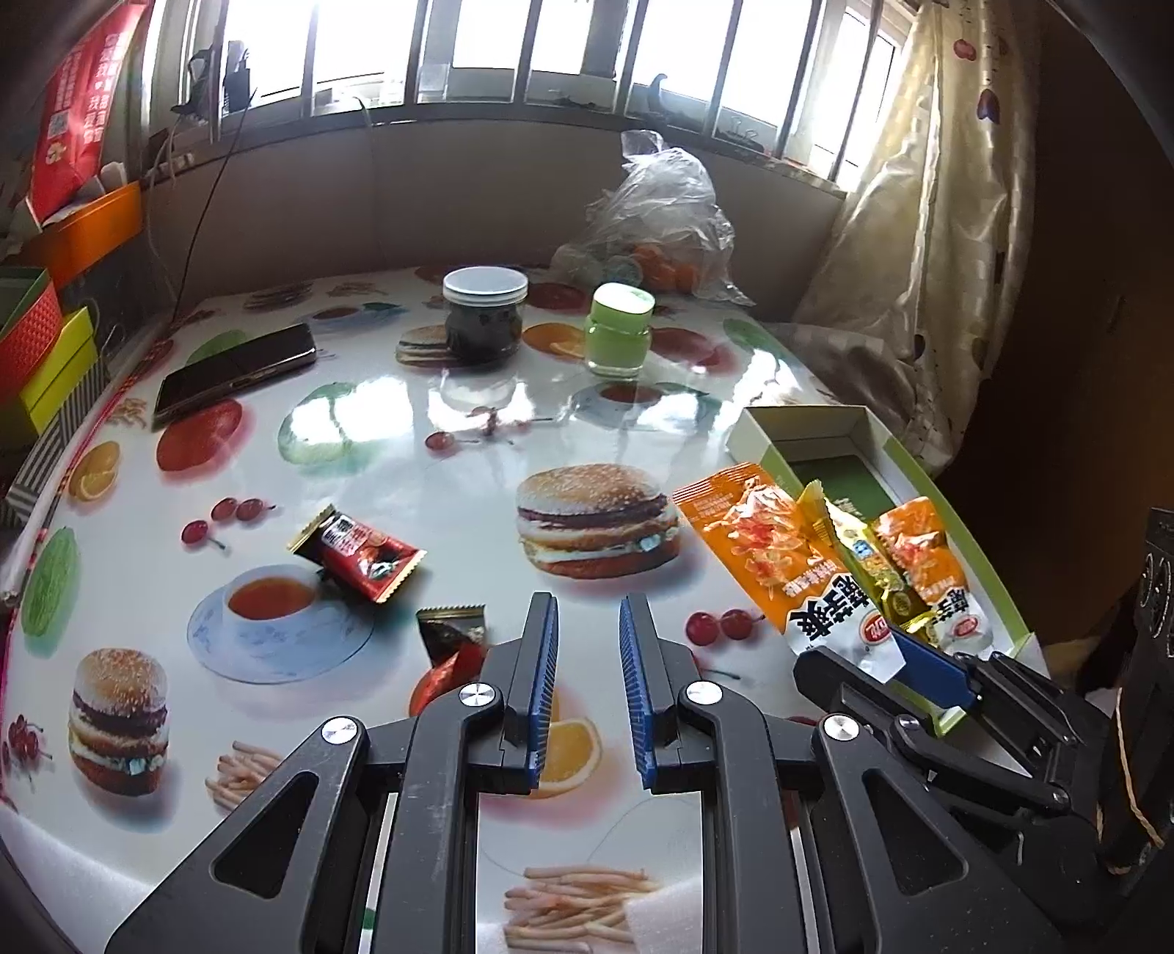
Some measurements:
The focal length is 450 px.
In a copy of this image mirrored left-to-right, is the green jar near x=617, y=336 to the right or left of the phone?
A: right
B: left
B

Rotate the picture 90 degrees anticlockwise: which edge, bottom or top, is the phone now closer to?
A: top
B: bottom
B

